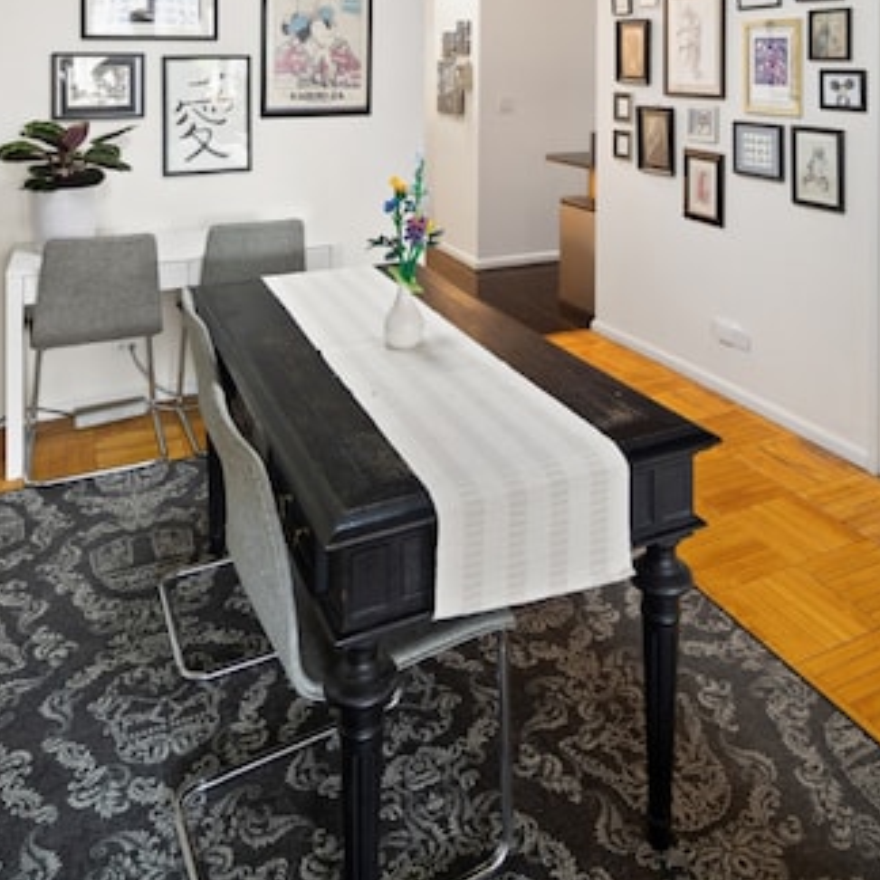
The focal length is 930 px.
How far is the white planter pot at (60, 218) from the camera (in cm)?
370.7
